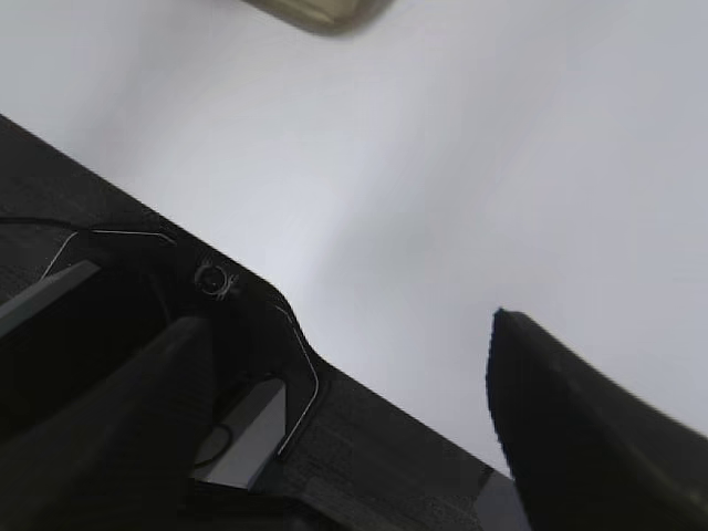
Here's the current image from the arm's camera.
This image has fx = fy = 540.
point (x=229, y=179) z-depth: 36.1 cm.
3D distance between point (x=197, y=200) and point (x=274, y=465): 77.8 cm.
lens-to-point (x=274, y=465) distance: 100.6 cm.
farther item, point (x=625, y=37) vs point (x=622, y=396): Point (x=625, y=37).
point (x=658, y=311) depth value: 35.1 cm.
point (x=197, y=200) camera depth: 36.2 cm.
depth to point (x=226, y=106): 36.0 cm.
